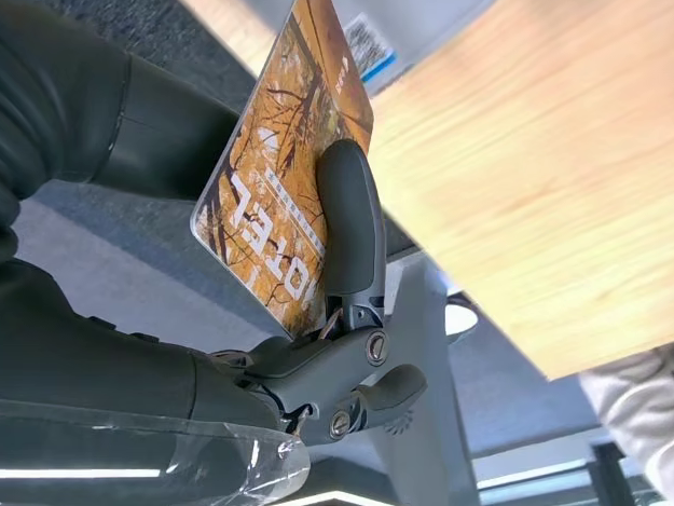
**Question:** depth of the point at (430, 451)
**Answer:** around 1097mm

**Question:** Work out how far the point at (555, 138) is from the camera's viewpoint.
**Answer:** around 275mm

**Question:** Depth of the point at (432, 120) from the viewer?
**Answer:** around 260mm

**Question:** Say whether the point at (561, 433) is located less than 5000mm from the camera that shot this. Answer yes or no.
**Answer:** yes

**Question:** Is the point at (83, 270) at less than 3000mm from the camera? Answer yes or no.
**Answer:** yes

**Question:** Less than 160mm from the camera: is that where the point at (454, 52) is? Answer yes or no.
**Answer:** no

